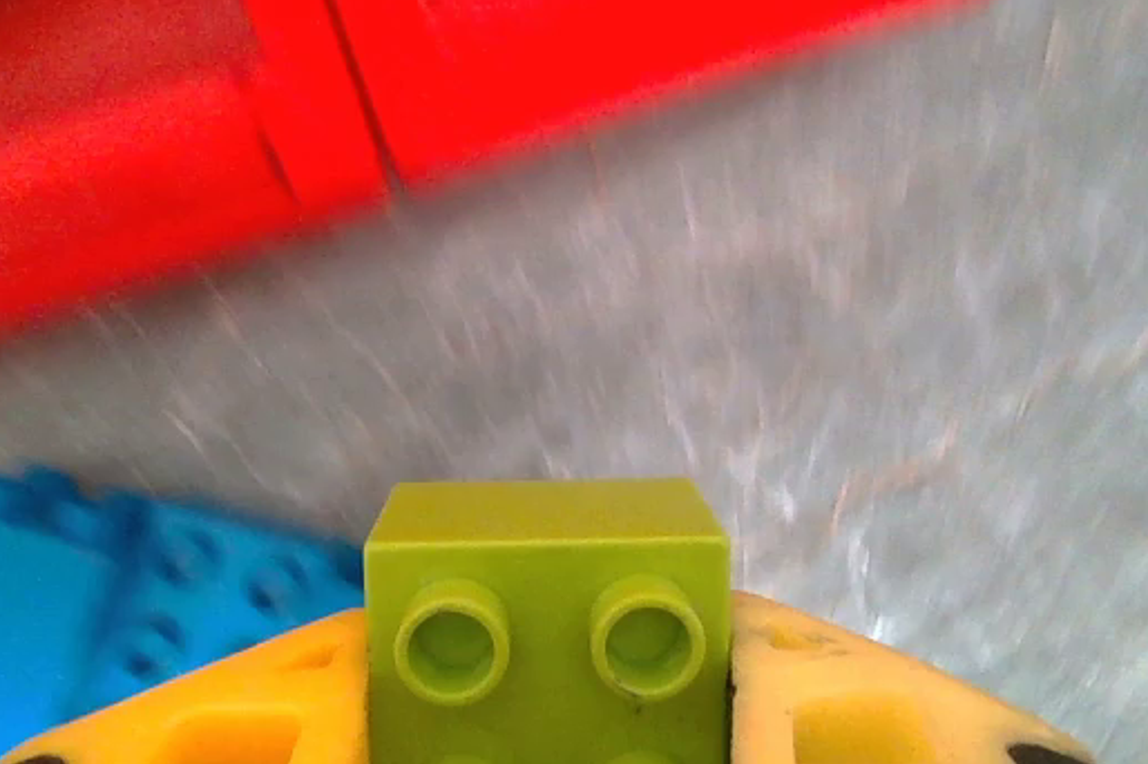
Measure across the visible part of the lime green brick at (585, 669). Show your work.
Actual span ≈ 3.0 cm
Edges: (371, 669), (726, 669)
Apparent span = 726 − 371 = 355 px
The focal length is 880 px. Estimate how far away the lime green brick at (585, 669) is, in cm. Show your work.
Distance = focal length × actual span ÷ apparent span = 880 × 3.0 ÷ 355 = 7.4 cm
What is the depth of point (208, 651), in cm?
14.8
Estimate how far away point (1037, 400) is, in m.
0.187
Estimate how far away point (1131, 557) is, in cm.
18.6
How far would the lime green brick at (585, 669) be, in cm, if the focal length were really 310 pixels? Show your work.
Distance = focal length × actual span ÷ apparent span = 310 × 3.0 ÷ 355 = 2.6 cm
